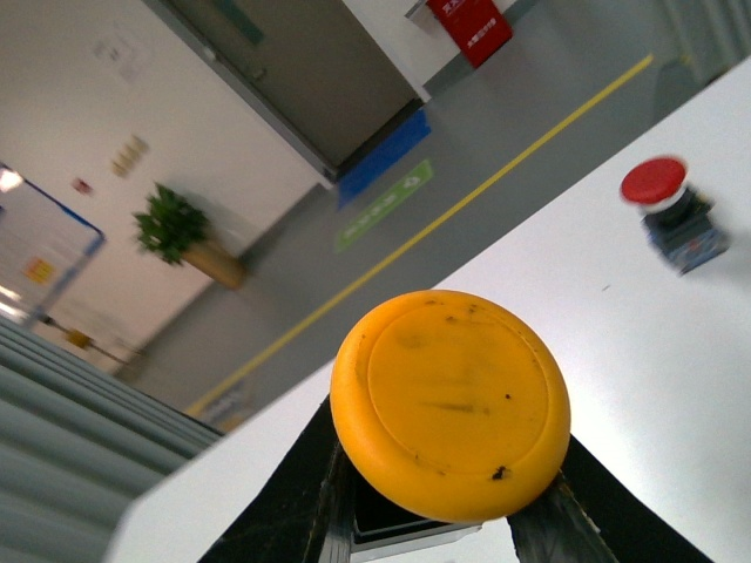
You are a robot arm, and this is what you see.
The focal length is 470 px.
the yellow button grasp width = 3.6 cm.
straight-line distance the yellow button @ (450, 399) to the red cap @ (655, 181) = 27.6 cm.
